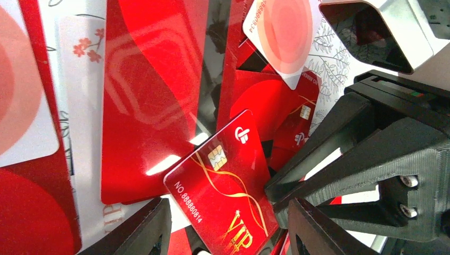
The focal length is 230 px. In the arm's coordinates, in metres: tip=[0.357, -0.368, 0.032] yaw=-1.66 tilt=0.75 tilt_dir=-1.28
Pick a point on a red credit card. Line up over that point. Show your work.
Red credit card: at (214, 183)
Where the gripper would land: (206, 195)
Offset right in the image ≈ 0.005 m
Offset up in the image ≈ 0.004 m
Image right, in the arm's axes = (cos(yaw), sin(yaw)) = (cos(-1.66), sin(-1.66)) = (-0.089, -0.996)
Image up, in the arm's axes = (-sin(yaw), cos(yaw)) = (0.996, -0.089)
Move = offset right × image right + offset up × image up = 0.005 × (-0.089, -0.996) + 0.004 × (0.996, -0.089) = (0.004, -0.005) m
Goal = tip + move = (0.357, -0.368) + (0.004, -0.005) = (0.361, -0.373) m
Length of the move = √(0.004² + (-0.005)²) = 0.006 m
Already lined up (within 0.02 m)? 0.006 < 0.02, so yes
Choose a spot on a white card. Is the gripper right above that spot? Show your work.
White card: at (280, 26)
Where the gripper would land: (206, 195)
Offset right in the image ≈ 0.051 m
Offset up in the image ≈ 0.082 m
Image right, in the arm's axes = (cos(yaw), sin(yaw)) = (cos(-1.66), sin(-1.66)) = (-0.089, -0.996)
Image up, in the arm's axes = (-sin(yaw), cos(yaw)) = (0.996, -0.089)
Move = offset right × image right + offset up × image up = 0.051 × (-0.089, -0.996) + 0.082 × (0.996, -0.089) = (0.077, -0.058) m
Goal = tip + move = (0.357, -0.368) + (0.077, -0.058) = (0.434, -0.426) m
Length of the move = √(0.077² + (-0.058)²) = 0.096 m
Lined up (within 0.02 m)? 0.096 ≥ 0.02, so no
